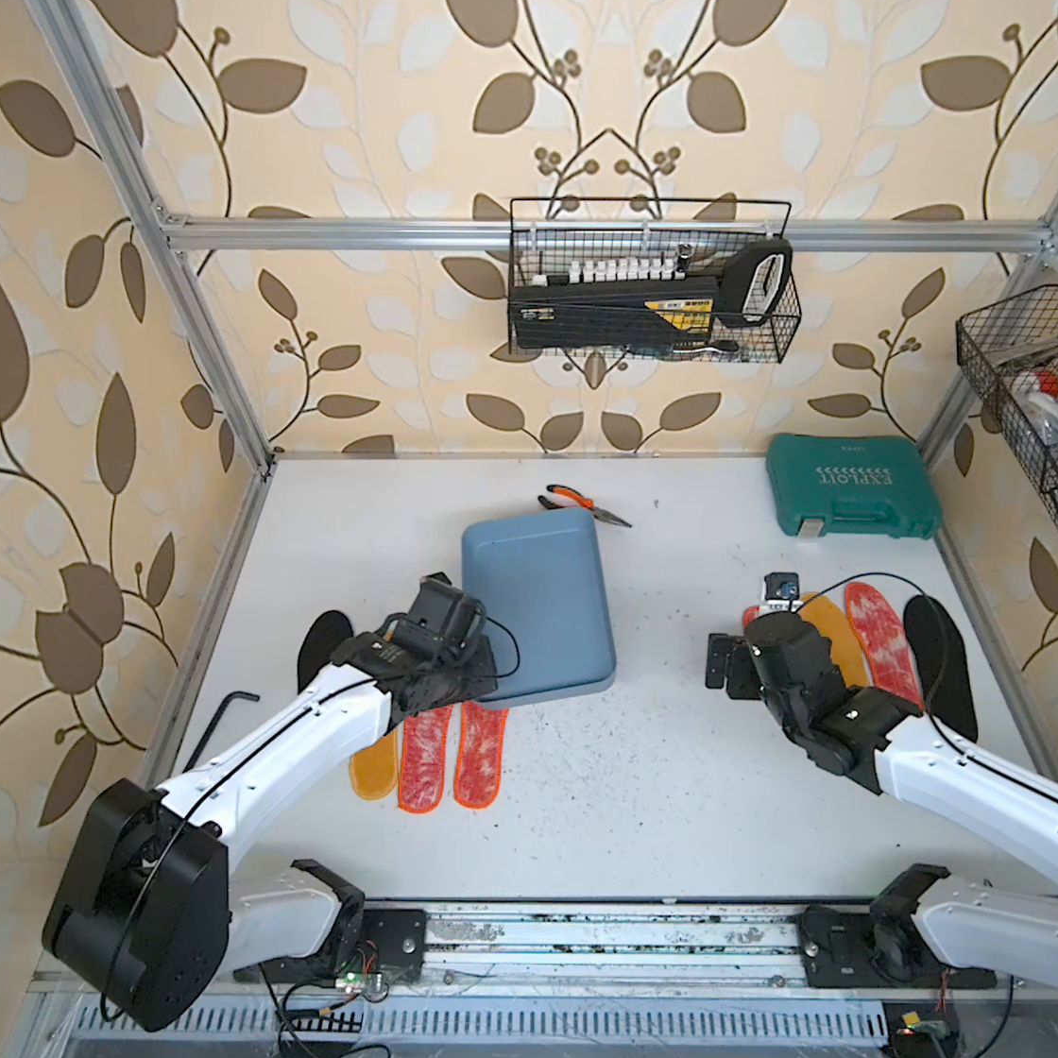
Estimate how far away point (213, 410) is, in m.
1.133
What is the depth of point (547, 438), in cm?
123.1
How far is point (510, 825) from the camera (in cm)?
84.5
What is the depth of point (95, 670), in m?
0.850
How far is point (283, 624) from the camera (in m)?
1.014
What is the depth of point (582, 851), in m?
0.823
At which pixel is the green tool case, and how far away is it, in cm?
(822, 485), 112.9 cm
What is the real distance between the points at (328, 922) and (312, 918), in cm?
2.4
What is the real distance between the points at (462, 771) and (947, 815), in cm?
54.1
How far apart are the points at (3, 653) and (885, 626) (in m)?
1.078
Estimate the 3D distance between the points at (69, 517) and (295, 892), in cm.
50.0
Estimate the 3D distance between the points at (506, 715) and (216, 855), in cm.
53.0
